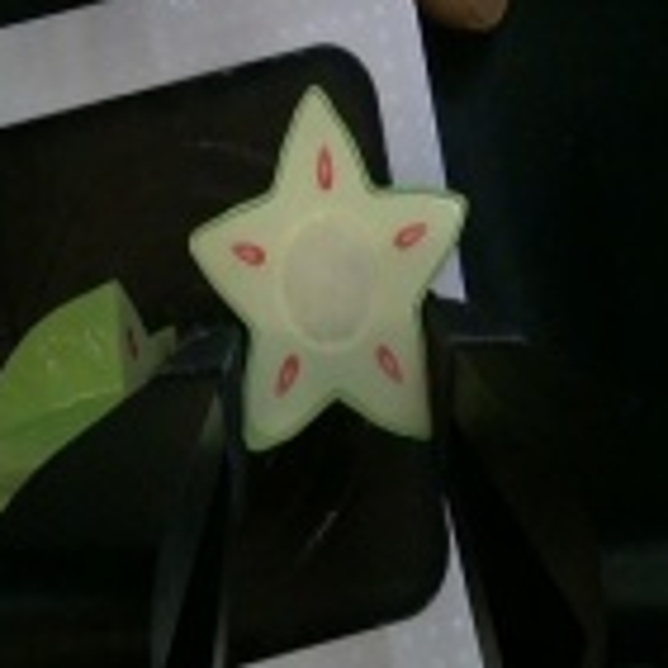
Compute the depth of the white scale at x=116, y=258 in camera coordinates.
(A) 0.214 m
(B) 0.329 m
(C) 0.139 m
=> A
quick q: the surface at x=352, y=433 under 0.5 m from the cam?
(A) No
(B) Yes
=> B
